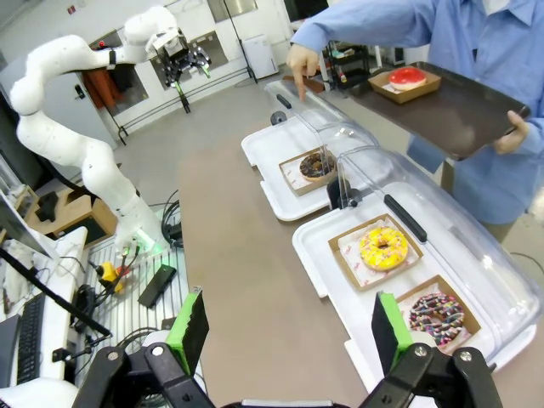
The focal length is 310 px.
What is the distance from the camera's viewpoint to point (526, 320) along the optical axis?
35.9cm

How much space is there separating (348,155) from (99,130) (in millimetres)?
4231

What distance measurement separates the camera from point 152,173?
2.96 meters

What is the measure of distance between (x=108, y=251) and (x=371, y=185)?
39.09 inches

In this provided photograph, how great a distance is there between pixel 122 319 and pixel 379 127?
239.8cm

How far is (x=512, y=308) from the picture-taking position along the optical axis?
389 mm

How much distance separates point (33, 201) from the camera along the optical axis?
2598 millimetres

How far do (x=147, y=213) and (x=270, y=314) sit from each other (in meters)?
0.63

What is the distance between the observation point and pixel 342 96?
3.06 m

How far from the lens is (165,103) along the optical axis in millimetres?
4027

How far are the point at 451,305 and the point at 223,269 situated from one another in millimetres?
478

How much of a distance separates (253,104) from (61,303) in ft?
10.44

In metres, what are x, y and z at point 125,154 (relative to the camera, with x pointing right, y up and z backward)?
(-1.910, 0.734, -3.644)

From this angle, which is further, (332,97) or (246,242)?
(332,97)

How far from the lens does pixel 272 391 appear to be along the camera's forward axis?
456 mm

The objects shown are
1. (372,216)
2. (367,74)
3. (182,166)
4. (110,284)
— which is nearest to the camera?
(372,216)

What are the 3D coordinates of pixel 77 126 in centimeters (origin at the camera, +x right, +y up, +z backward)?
(-271.9, 118.1, -358.9)

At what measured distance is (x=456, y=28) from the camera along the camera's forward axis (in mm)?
476

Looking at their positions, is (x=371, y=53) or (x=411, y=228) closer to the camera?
(x=411, y=228)

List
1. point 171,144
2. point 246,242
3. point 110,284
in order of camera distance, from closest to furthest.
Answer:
point 246,242, point 110,284, point 171,144

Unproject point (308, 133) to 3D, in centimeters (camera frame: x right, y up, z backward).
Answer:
(11.7, 25.0, -96.4)

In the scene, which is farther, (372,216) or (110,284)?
(110,284)

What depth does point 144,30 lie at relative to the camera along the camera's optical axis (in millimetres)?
787
